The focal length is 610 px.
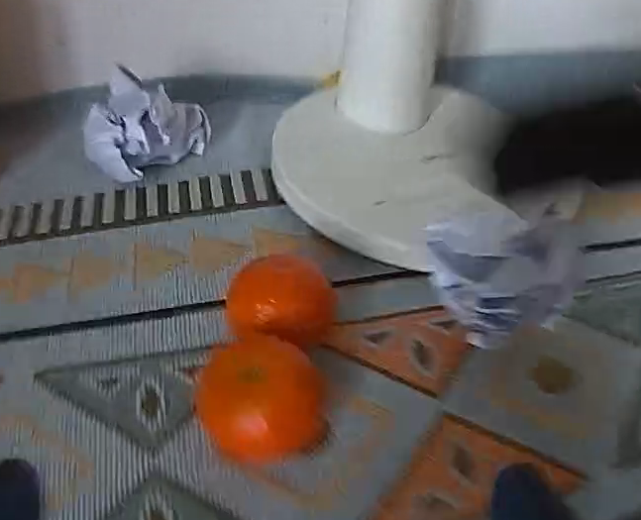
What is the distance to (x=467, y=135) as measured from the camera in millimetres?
339

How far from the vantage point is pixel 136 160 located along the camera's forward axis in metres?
0.29

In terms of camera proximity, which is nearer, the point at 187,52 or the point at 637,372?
the point at 637,372

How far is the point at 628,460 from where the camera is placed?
0.21m

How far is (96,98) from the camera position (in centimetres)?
34.6

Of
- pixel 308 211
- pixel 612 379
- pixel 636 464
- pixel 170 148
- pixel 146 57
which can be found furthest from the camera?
pixel 146 57

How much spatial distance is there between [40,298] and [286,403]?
129 mm

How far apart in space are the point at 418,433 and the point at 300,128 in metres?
0.18

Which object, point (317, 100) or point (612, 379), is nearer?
point (612, 379)

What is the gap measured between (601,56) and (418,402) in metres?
0.34

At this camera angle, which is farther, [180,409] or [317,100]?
[317,100]

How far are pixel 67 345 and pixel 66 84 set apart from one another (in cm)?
18.5

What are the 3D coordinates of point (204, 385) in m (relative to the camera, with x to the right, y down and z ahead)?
(-0.036, 0.039, 0.186)

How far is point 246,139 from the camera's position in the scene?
0.34m

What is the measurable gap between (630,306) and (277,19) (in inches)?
9.97

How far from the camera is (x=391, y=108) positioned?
31.4cm

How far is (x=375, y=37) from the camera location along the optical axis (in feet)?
0.94

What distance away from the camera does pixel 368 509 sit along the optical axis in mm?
188

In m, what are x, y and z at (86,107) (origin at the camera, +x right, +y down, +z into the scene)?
(-0.142, -0.096, 0.348)

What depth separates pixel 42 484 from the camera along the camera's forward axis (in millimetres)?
181

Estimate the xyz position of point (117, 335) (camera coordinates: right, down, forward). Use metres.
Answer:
(-0.081, 0.030, 0.234)

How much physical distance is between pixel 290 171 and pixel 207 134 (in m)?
0.06

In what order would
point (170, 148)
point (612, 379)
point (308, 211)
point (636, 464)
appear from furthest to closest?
1. point (170, 148)
2. point (308, 211)
3. point (612, 379)
4. point (636, 464)
